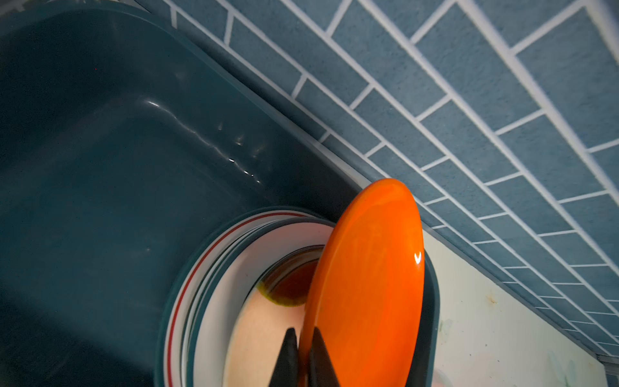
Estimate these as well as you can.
Operator: Depth estimate for the spot at pixel [434, 53], please. Answer in meters. A rough figure will do.
Robot: approximately 0.18 m
Operator: Which of the two, the spot at pixel [197, 196] or the spot at pixel [232, 245], is further from the camera?
Robot: the spot at pixel [197, 196]
Operator: How far is the spot at pixel [276, 88] from me, looking through this camera? Answer in meters. A rough figure will do.
Robot: approximately 0.27 m
